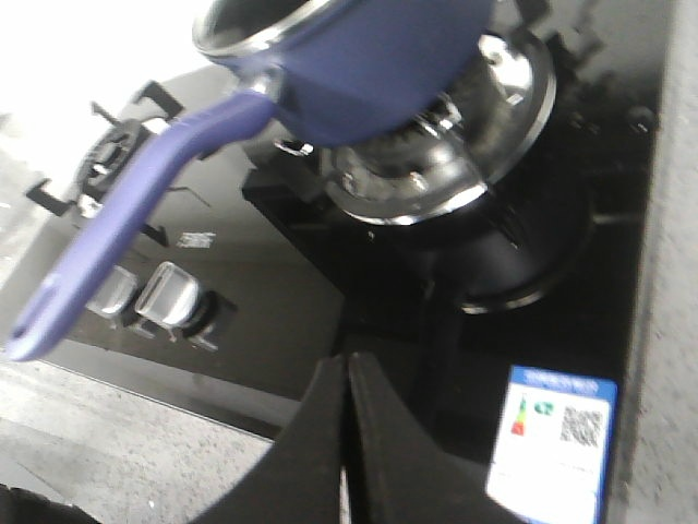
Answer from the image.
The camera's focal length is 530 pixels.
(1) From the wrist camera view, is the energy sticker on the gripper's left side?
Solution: no
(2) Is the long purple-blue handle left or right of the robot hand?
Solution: left
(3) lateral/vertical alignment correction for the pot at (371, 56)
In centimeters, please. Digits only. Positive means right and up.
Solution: (1.0, 6.8)
